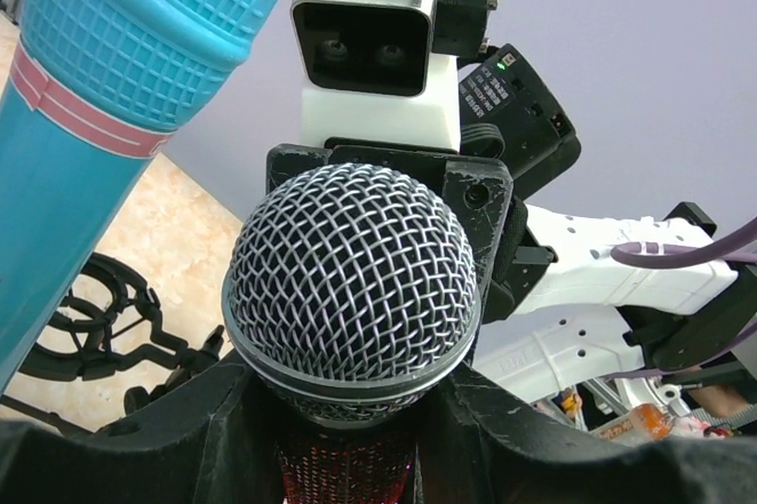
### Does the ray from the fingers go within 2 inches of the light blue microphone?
No

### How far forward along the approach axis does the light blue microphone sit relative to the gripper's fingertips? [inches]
0.5

